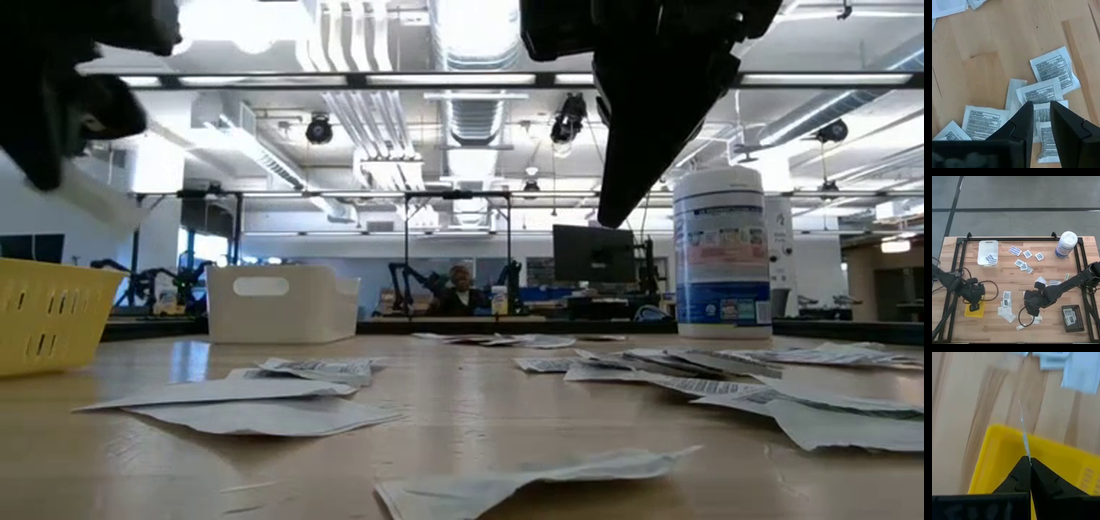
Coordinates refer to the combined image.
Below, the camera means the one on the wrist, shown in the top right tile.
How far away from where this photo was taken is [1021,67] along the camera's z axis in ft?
0.614

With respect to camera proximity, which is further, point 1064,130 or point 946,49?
point 946,49

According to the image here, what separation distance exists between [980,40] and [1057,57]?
0.096 meters

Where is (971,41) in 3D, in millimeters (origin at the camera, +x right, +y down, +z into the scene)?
(-52, -50, 186)

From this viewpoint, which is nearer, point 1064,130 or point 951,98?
point 1064,130

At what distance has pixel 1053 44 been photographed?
0.618 feet

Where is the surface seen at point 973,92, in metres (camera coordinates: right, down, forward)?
(-0.049, 0.010, 0.186)

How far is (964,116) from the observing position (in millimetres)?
181

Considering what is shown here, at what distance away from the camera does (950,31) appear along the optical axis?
0.186 metres

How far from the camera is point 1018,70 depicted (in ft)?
0.613

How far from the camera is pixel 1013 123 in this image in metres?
0.072

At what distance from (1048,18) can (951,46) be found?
121 mm

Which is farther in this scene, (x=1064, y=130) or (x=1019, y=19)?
(x=1019, y=19)

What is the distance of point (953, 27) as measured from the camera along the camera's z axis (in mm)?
186

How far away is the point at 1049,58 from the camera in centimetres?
18.7

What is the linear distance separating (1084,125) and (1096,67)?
0.148 meters

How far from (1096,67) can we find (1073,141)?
0.154m
